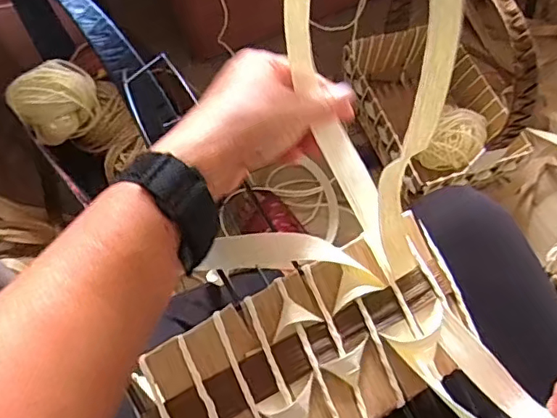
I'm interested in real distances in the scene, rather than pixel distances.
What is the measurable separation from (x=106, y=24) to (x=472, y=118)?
661mm

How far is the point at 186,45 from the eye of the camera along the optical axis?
4.084ft

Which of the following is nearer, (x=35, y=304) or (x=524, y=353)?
(x=35, y=304)

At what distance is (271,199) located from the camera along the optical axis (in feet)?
3.376

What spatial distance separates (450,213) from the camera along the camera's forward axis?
1.797 feet

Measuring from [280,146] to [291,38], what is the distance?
7.9cm

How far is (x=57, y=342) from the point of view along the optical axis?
8.93 inches

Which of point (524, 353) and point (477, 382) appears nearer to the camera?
point (477, 382)

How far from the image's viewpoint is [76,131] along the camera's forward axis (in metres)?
1.058

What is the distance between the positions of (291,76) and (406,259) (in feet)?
0.479

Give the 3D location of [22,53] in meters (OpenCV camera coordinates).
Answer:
(-0.550, -0.338, 1.176)

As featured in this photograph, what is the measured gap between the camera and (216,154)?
0.288m

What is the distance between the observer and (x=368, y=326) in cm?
36.0

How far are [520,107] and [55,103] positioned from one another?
79.0cm

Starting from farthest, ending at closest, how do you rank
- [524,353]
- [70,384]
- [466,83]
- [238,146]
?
[466,83], [524,353], [238,146], [70,384]

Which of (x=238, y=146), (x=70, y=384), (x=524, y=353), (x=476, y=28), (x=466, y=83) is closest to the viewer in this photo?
(x=70, y=384)

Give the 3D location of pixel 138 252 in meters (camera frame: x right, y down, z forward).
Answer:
(-0.063, 0.019, 0.256)

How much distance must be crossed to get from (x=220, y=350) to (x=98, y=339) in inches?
5.03

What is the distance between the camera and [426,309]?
1.203 feet

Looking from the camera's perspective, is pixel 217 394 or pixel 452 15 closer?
pixel 452 15

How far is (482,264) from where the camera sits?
542 millimetres

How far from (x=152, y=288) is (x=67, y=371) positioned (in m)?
0.052

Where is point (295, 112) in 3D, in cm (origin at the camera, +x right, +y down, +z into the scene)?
(1.1, -5.8, 32.0)
